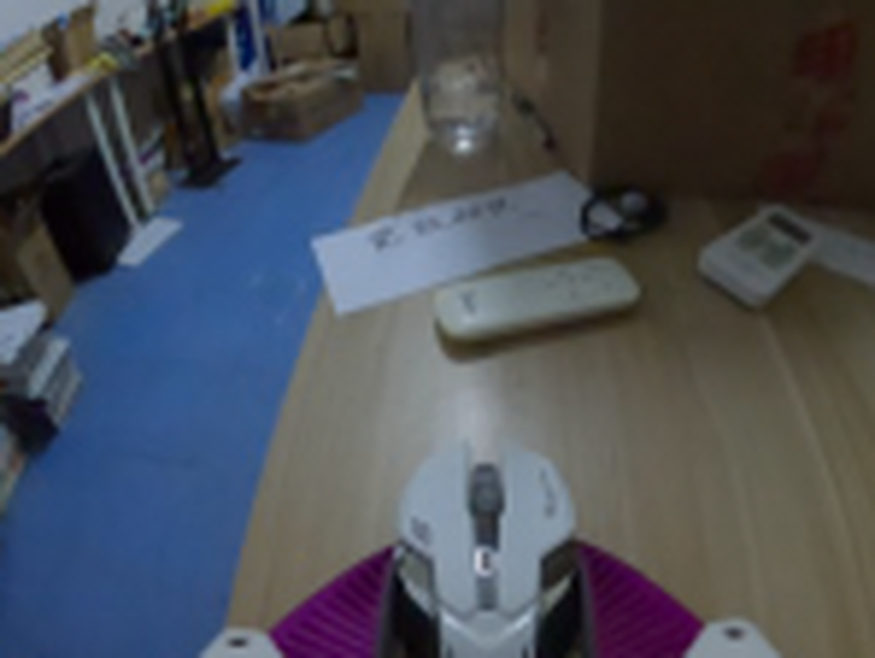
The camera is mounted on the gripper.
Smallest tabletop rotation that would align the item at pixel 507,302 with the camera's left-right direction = 12 deg
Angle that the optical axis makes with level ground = 43 deg
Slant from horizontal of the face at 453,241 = 0 deg
